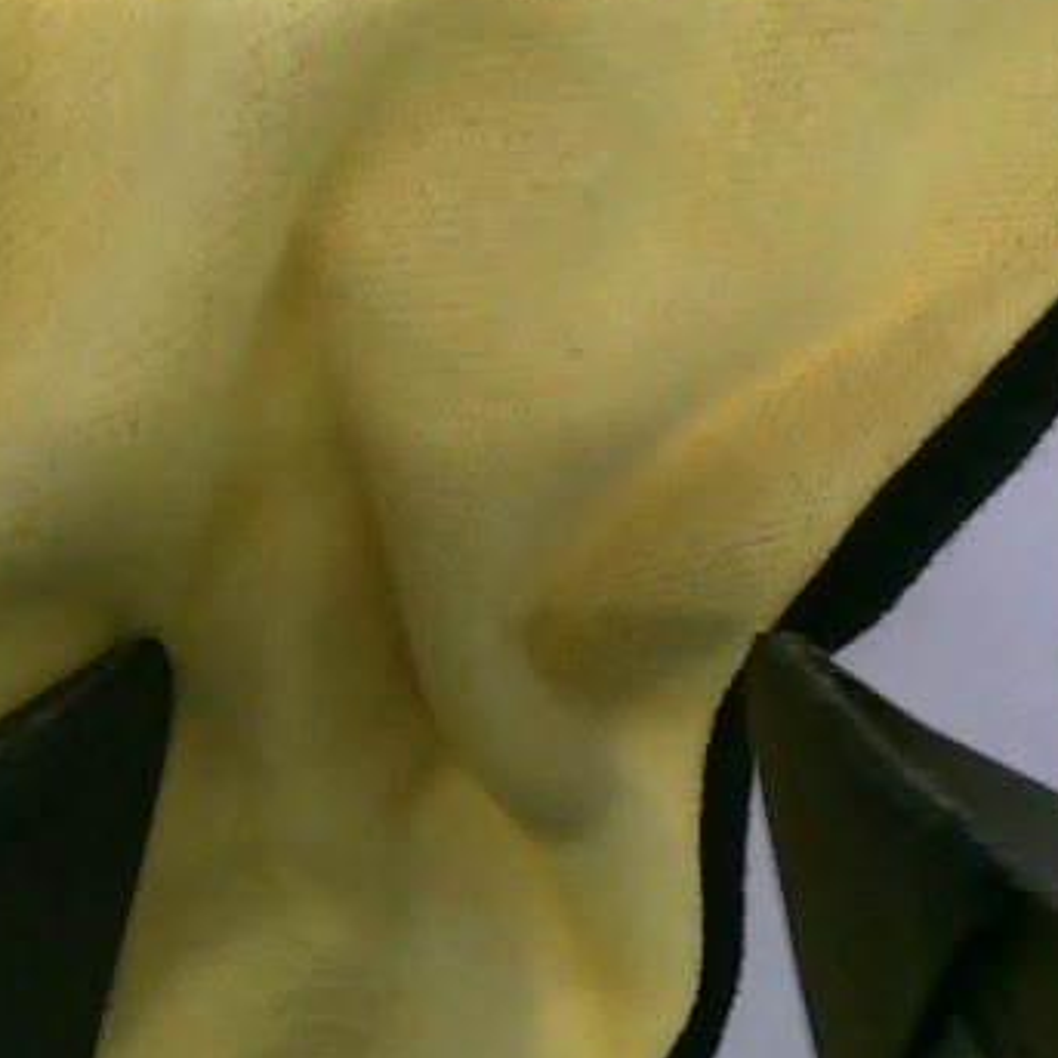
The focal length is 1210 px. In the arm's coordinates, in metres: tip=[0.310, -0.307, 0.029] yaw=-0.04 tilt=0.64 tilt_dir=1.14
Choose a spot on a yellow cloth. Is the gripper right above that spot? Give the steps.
Yellow cloth: at (396, 263)
Where the gripper would land: (462, 655)
Error right in the picture ≈ -0.009 m
Error up in the picture ≈ 0.050 m
Picture right, in the arm's axes = (cos(yaw), sin(yaw)) = (cos(-0.04), sin(-0.04)) = (0.999, -0.040)
Picture up, in the arm's axes = (-sin(yaw), cos(yaw)) = (0.040, 0.999)
Move = error right * picture right + error up * picture up = -0.009 * (0.999, -0.040) + 0.050 * (0.040, 0.999) = (-0.007, 0.050) m
Goal = tip + move = (0.310, -0.307) + (-0.007, 0.050) = (0.303, -0.257) m
Length of the move = sqrt((-0.007)^2 + 0.050^2) = 0.050 m
Lined up (within 0.02 m)? 0.050 >= 0.02, so no
